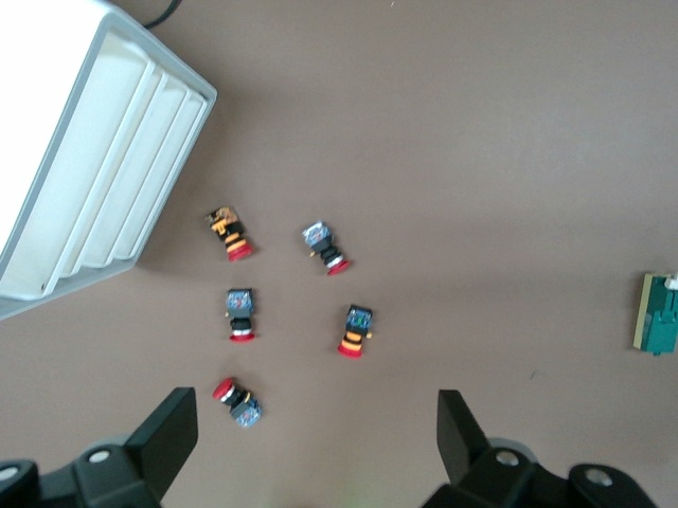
Prompt: Depth of pixel x=271, y=298 minus depth of pixel x=48, y=115?
Response: roughly 32.8 cm

Prompt: Depth of pixel x=185, y=310 minus depth of pixel x=155, y=413?
Response: roughly 49.9 cm

Prompt: Depth of pixel x=214, y=46 minus depth of pixel x=45, y=246?
Response: roughly 20.2 cm

Prompt: Find the distance between pixel x=321, y=329 and the camera.
Response: roughly 64.1 cm

Prompt: Say how far pixel x=45, y=246 is from pixel x=185, y=310.
Response: roughly 28.1 cm

Prompt: Calculate the distance from pixel x=321, y=329 to pixel x=271, y=298.
Response: roughly 9.1 cm

Prompt: Length of the straight line joining pixel x=155, y=413 and pixel x=214, y=46?
Response: roughly 56.9 cm

